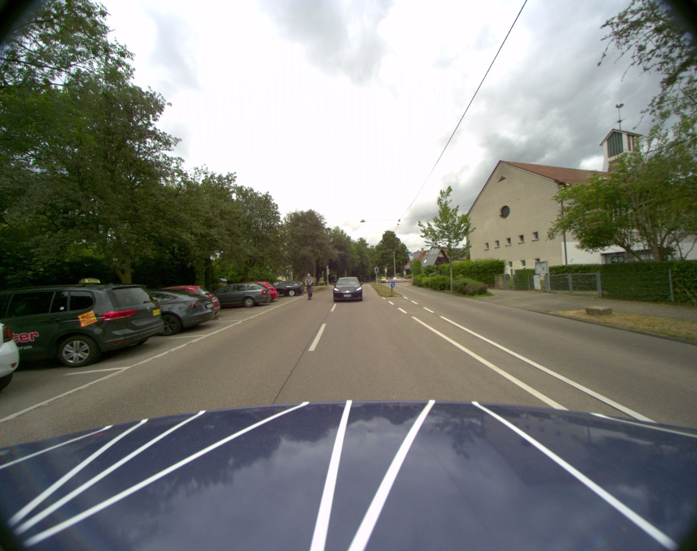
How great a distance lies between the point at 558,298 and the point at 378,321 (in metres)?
9.87

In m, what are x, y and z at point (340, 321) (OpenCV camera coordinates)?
(-0.35, 1.61, 9.04)

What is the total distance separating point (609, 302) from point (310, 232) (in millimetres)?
26636

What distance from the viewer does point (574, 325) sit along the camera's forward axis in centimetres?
734

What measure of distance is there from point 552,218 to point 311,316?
89.9 ft

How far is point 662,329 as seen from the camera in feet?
19.8

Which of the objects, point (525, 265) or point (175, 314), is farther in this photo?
point (525, 265)

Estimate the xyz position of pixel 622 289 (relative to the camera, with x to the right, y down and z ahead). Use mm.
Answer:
(11112, 454, 9966)

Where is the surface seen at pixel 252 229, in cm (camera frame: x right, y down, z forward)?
(-868, -433, 2180)

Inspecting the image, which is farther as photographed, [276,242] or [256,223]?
[276,242]

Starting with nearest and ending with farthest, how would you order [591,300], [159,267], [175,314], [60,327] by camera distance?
1. [60,327]
2. [175,314]
3. [591,300]
4. [159,267]

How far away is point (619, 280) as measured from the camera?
10.1 meters

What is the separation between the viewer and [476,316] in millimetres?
9648

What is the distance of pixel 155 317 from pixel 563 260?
31456 mm

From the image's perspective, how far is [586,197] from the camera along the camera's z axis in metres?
9.63

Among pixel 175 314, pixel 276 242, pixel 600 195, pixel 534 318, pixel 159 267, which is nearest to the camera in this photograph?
pixel 175 314

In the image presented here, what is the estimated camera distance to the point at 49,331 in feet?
15.3

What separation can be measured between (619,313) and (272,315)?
517 inches

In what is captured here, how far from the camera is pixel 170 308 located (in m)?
7.40

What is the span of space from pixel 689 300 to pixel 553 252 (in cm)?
1977

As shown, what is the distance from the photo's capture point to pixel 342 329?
25.5 feet

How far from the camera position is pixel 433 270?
1723 inches

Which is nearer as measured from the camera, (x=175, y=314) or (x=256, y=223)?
(x=175, y=314)
